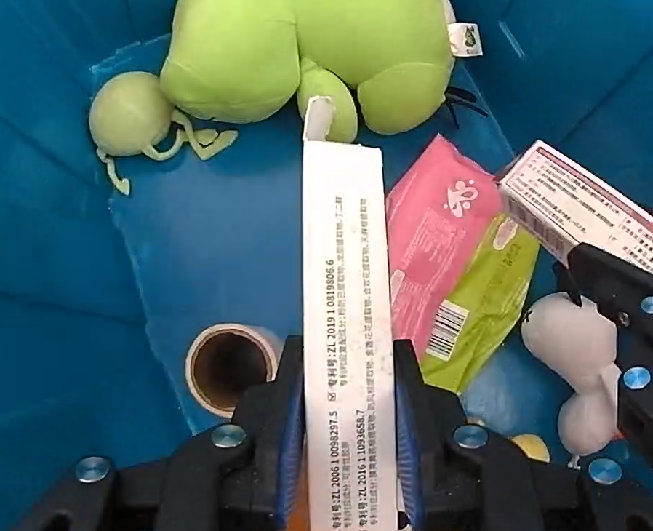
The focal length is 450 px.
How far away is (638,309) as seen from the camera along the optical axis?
0.359 ft

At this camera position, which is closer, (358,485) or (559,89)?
(358,485)

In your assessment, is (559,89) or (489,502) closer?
(489,502)

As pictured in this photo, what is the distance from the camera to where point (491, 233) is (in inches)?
10.33

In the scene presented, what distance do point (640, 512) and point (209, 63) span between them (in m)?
0.270

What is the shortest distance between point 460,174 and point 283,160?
0.122 meters

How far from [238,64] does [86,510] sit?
0.782 feet

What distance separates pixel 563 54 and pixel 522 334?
0.181 meters

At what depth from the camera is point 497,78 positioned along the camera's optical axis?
274 mm

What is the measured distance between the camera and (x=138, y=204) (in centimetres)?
30.5

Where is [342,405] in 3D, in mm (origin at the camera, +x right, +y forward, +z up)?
(4, 112, -36)

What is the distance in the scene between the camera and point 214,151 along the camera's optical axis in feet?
1.007

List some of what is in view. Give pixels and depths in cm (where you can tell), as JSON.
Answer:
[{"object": "white plush", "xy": [579, 348], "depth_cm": 24.6}, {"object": "green plush toy", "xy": [303, 37], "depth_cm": 24.0}, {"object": "white roll", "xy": [227, 363]}]

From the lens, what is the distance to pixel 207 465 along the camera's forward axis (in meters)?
0.074

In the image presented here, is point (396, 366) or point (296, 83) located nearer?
point (396, 366)

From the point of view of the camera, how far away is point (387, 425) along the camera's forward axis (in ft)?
0.369

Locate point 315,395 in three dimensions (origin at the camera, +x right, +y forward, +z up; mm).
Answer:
(-3, 112, -33)

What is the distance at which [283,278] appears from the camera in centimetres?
30.1
